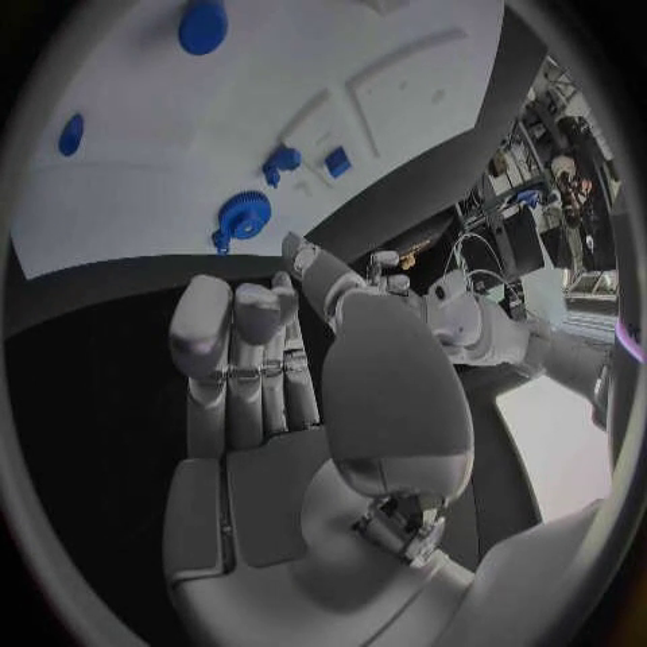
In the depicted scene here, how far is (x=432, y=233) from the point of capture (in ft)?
4.060

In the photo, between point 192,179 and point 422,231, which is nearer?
point 192,179

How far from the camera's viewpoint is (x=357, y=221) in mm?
375

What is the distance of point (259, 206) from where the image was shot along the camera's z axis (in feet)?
0.566

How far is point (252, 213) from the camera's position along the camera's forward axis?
0.172 meters

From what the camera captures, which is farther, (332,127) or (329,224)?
(329,224)

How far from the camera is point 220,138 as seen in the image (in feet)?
0.310

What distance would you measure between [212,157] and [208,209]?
2.23 inches

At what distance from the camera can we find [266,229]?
24.3 cm

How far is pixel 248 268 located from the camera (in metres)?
0.349

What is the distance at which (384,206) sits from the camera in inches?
13.72

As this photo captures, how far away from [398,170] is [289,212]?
17.6 cm

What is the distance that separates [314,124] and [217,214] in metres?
0.124

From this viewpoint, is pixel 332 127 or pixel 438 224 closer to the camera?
pixel 332 127

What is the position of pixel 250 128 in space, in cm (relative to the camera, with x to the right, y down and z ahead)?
(-5.1, -11.7, 10.0)

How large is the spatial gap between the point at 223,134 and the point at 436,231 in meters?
1.572

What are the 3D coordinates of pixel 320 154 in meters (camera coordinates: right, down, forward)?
(0.001, -0.132, 0.147)

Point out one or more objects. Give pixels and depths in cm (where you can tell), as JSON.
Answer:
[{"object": "board", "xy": [175, 135]}, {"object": "gear", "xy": [243, 217], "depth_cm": 16.8}]
